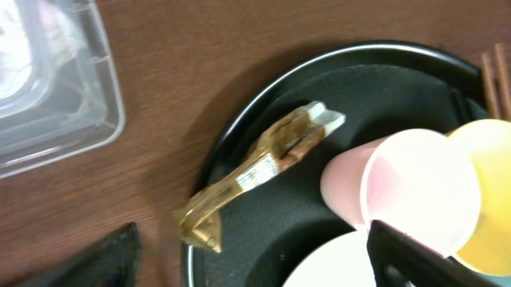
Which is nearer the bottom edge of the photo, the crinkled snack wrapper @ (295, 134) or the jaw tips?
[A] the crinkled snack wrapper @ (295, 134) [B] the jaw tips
B
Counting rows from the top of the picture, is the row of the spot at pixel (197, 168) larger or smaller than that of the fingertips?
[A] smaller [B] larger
A
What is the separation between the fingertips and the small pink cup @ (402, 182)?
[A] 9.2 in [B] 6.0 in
B
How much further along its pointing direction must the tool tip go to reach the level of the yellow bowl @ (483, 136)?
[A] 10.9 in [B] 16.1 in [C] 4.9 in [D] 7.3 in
C
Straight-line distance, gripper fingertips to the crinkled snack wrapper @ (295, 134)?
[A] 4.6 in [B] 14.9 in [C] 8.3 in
A
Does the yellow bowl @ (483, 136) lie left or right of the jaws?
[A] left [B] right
B
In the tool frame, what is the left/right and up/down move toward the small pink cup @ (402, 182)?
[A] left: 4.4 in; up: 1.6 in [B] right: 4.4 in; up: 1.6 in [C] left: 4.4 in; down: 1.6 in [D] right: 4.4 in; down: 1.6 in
D
